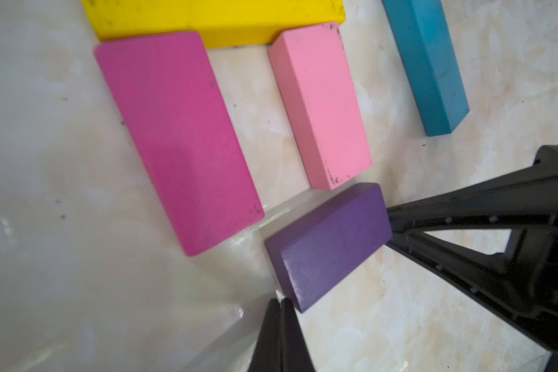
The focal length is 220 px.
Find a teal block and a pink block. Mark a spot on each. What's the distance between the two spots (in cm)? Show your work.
Teal block: pixel (415, 15), depth ≈ 11.6 cm
Pink block: pixel (157, 71), depth ≈ 6.1 cm
Gap in the image plane ≈ 11.9 cm
Depth gap = 11.6 - 6.1 = 5.5 cm
Straight-line distance = √(gap in the image plane² + depth gap²) = √(11.9² + 5.5²) = 13.1 cm
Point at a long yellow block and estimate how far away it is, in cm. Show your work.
Location: (231, 21)
Edge pixels: (91, 22), (342, 22)
Span in the image = 342 - 91 = 251 px
Physical span ≈ 8.4 cm
Distance from the camera = focal length × physical span / span in the image = 220 × 8.4 / 251 = 7.4 cm
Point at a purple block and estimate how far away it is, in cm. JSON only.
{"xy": [322, 246], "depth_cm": 8.7}
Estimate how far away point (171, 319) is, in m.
0.08
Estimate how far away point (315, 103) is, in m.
0.09
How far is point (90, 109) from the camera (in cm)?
6.5
